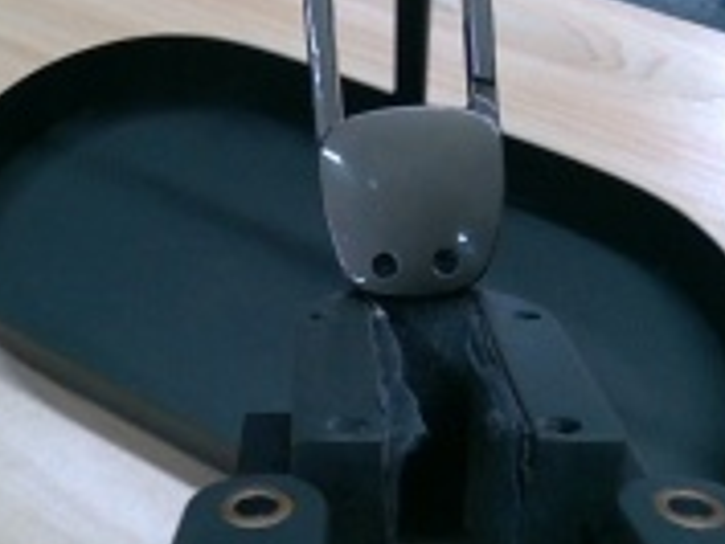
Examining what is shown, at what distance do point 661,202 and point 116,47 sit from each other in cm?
22.0

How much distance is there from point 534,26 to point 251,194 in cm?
16.6

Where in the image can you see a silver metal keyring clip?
[407, 132]

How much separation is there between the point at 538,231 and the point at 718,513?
27.3 cm

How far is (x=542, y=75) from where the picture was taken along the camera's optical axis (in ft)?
1.32

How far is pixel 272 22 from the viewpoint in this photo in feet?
1.39

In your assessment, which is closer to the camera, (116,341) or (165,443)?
(165,443)

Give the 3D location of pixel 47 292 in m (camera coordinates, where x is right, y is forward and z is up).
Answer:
(-0.116, 0.323, -0.008)

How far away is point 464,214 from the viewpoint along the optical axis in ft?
0.38

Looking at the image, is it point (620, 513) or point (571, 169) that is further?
point (571, 169)

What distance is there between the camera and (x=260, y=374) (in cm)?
30.1

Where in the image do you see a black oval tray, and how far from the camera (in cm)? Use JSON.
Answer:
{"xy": [153, 210], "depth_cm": 34.8}

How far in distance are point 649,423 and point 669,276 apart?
59 millimetres

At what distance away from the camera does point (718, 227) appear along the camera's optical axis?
346 mm

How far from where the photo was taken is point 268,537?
0.07 metres

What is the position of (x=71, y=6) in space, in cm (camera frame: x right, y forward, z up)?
(-14.1, 43.2, 12.8)

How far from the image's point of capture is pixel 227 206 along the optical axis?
1.144ft

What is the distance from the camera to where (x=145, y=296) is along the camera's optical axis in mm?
322

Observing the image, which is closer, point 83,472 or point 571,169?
point 83,472
